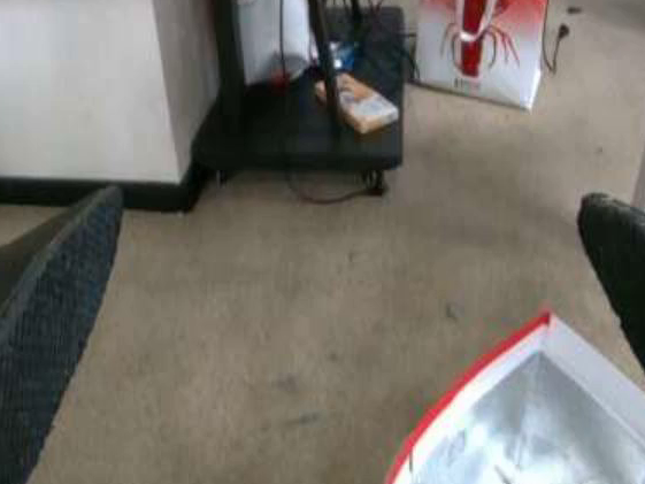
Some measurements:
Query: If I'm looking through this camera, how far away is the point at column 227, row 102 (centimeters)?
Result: Around 108.5 centimeters.
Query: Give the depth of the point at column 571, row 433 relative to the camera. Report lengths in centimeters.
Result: Around 43.4 centimeters.
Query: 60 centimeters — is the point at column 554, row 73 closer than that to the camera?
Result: No.
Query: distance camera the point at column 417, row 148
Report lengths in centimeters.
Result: Around 119.4 centimeters.
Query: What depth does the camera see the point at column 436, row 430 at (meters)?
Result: Around 0.369 meters.
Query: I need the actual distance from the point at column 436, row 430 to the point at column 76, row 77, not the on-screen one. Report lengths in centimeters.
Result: Around 85.3 centimeters.
